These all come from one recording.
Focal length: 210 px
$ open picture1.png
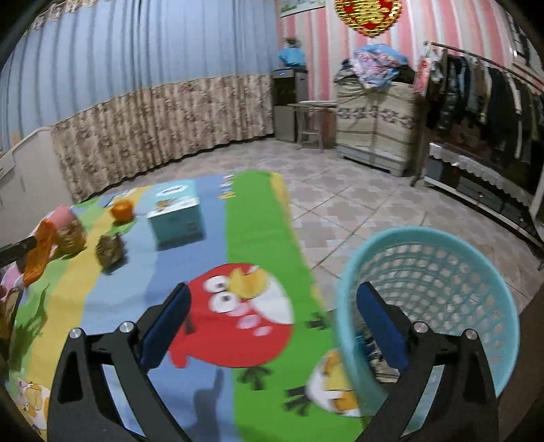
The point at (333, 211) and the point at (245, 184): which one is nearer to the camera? The point at (245, 184) is closer to the camera.
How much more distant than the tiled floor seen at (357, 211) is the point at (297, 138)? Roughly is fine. 1.4 m, approximately.
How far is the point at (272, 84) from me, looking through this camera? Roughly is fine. Maybe 2.4 m.
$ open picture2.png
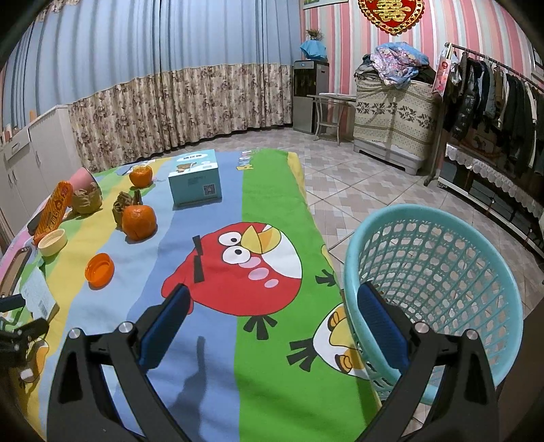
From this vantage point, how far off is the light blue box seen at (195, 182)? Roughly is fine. I'd estimate 0.3 m.
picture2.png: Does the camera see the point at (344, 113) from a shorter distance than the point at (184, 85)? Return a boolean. false
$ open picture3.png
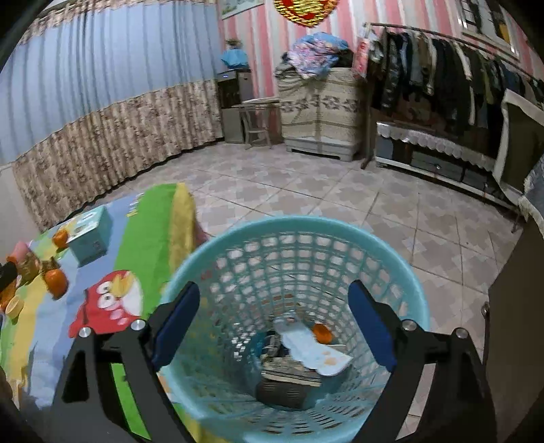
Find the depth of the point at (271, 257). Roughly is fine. It's roughly 0.3 m from the lens.
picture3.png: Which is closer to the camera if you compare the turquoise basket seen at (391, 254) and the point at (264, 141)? The turquoise basket seen at (391, 254) is closest.
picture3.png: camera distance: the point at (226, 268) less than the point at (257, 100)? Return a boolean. true
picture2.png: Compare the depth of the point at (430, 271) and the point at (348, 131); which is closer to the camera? The point at (430, 271) is closest.
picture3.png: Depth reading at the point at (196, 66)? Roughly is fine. The camera is 2.0 m from the point at (196, 66).
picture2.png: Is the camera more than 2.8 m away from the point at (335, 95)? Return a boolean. false
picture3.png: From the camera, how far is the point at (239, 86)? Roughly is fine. I'd say 2.2 m.
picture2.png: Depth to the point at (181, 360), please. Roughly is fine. 0.1 m, roughly.
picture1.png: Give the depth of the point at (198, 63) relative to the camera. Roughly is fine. Depth: 1.8 m.
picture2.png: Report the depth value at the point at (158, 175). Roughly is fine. Roughly 0.4 m.
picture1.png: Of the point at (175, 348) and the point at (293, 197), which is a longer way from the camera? The point at (293, 197).
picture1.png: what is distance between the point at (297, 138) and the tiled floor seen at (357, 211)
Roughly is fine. Just about 1.7 m.
